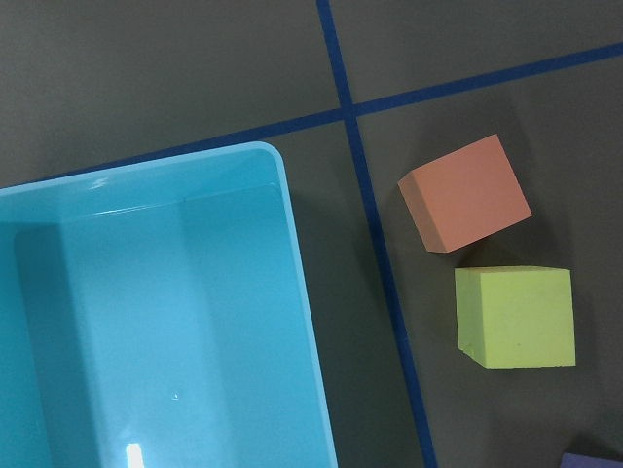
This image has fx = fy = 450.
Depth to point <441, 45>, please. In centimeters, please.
Roughly 35.9 centimeters from the viewpoint.
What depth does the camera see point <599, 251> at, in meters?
I'd say 0.355 meters.
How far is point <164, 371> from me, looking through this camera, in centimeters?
Close to 35.8 centimeters.
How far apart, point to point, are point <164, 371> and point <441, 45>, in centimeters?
About 34.0 centimeters apart.
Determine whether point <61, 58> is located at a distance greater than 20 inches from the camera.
No.
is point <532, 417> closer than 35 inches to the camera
Yes.
